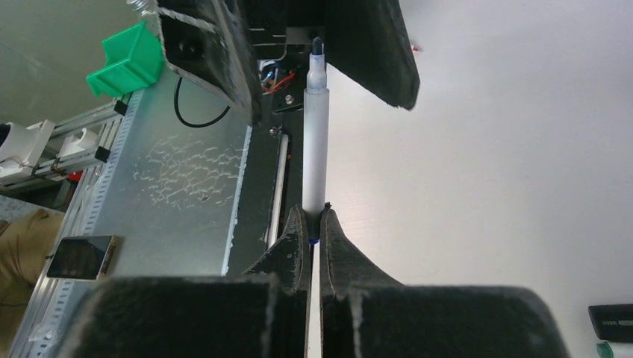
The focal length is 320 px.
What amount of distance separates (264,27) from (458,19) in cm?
36.8

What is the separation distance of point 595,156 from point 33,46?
2.322 meters

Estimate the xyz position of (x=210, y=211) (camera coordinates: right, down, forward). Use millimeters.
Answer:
(-162, 48, 478)

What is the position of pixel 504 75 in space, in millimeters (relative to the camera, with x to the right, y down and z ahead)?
(213, -118, 365)

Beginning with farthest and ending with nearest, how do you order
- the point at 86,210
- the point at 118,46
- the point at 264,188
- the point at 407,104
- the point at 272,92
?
the point at 118,46 > the point at 86,210 > the point at 272,92 > the point at 264,188 > the point at 407,104

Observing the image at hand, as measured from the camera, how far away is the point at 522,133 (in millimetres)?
330

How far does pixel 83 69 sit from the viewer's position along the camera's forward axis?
182.5cm

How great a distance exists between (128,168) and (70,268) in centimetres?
20.1

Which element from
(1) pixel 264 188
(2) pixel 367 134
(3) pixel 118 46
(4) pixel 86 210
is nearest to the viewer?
(2) pixel 367 134

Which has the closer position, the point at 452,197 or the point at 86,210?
the point at 452,197

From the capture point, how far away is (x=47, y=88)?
6.306 feet

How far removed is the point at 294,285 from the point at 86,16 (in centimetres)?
201.7

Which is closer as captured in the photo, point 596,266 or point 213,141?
point 596,266

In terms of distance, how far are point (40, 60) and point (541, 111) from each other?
7.642ft

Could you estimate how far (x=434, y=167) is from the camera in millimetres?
358

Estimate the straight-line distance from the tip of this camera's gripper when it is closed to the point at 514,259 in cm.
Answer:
23.3

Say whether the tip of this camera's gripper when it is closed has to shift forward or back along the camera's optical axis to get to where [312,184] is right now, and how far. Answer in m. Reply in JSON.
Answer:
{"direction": "back", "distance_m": 0.024}

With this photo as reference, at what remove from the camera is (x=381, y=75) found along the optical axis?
0.132m

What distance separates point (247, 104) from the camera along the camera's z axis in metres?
0.100

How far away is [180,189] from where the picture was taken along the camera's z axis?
1.746 feet

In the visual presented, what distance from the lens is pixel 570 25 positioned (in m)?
0.356

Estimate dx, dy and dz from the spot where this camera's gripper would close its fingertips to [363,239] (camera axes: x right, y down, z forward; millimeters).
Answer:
(51, 51, 210)

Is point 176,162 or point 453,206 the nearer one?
point 453,206

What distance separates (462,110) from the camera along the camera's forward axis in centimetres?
37.1

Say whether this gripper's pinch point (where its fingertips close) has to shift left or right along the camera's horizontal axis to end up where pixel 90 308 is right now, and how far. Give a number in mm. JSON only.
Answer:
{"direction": "left", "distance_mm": 22}

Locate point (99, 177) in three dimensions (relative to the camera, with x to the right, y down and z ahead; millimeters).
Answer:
(-457, -3, 664)

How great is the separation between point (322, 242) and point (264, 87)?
466mm
